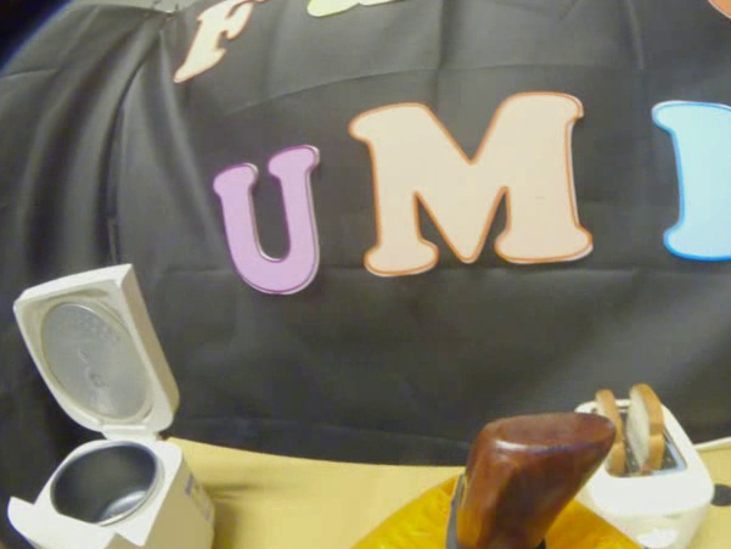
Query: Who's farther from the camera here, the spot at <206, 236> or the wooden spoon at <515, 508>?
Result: spot at <206, 236>
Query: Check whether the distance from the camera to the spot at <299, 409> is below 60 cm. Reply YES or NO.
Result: NO
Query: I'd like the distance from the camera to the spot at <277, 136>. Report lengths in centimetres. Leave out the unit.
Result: 74.3
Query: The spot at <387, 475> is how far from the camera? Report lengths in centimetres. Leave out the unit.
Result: 55.3
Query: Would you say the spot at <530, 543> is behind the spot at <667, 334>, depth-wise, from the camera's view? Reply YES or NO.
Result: NO
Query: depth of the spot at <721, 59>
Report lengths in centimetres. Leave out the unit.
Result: 40.7
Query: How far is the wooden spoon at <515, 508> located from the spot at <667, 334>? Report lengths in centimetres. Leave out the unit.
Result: 64.8
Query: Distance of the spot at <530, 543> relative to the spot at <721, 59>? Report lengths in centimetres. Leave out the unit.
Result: 90.6
